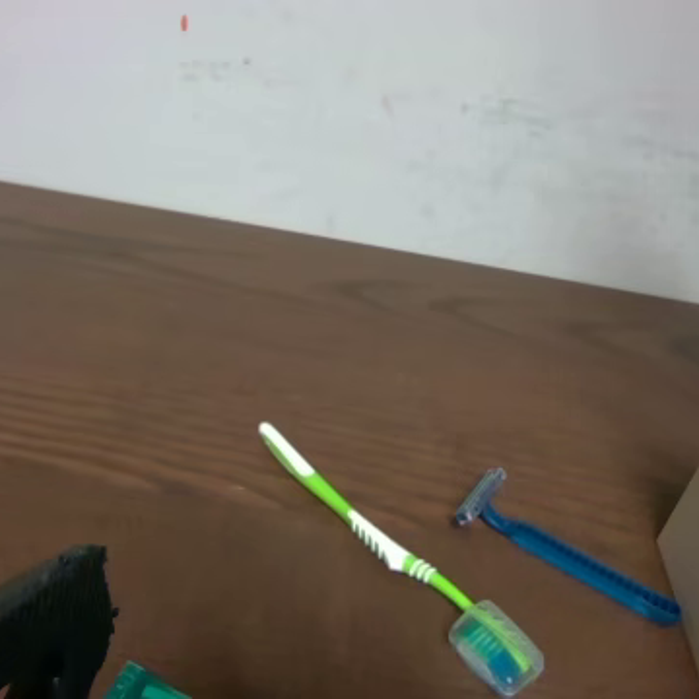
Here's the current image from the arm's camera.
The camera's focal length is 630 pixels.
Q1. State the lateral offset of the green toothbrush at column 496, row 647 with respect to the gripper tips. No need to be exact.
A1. Roughly 4 centimetres to the right for the green toothbrush at column 496, row 647.

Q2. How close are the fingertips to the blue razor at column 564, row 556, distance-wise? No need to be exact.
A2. 25 centimetres.

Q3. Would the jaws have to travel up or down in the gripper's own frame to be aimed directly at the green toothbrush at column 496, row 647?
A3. To aim directly at the green toothbrush at column 496, row 647, the end effector must shift, in its own frame, down.

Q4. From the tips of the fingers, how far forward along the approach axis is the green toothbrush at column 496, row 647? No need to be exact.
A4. 11 centimetres ahead.

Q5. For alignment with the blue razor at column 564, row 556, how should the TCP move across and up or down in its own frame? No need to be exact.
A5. Aligning the claw with the blue razor at column 564, row 556 in the tool frame takes 8 centimetres to the right and 16 centimetres down.

